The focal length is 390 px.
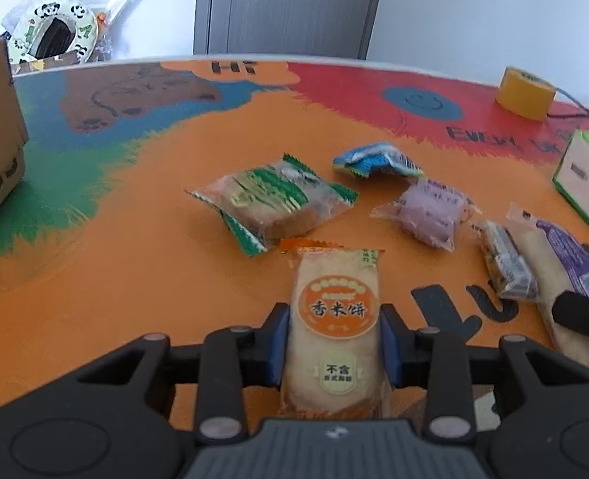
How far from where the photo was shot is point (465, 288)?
20.1 cm

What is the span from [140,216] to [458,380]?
7.58 inches

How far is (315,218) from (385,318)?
99mm

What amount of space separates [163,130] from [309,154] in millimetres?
118

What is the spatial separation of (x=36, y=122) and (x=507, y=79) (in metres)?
0.546

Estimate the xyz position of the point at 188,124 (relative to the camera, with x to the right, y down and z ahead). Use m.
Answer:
(-0.087, -0.091, 0.301)

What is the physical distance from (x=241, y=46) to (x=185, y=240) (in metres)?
1.747

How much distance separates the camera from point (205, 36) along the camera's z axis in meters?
1.608

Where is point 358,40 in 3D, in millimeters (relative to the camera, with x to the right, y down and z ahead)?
(303, -995, 1774)

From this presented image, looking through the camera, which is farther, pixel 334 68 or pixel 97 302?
pixel 334 68

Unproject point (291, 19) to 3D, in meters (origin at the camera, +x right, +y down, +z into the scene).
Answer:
(-0.036, -1.028, 1.639)

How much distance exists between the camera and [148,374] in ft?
0.262

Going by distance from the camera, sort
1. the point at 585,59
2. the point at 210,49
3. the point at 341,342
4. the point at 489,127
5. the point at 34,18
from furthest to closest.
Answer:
the point at 210,49 → the point at 34,18 → the point at 585,59 → the point at 489,127 → the point at 341,342

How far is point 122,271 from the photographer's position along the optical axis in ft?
0.609

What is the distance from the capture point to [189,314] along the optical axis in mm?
173

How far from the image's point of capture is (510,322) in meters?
0.184

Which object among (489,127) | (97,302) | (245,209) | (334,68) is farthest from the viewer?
(334,68)

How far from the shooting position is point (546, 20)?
2.380ft

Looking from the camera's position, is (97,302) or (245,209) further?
(245,209)

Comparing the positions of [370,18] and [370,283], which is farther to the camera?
[370,18]

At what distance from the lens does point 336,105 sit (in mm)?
361

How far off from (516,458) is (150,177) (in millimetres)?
247

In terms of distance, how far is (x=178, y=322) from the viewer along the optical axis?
0.554 ft
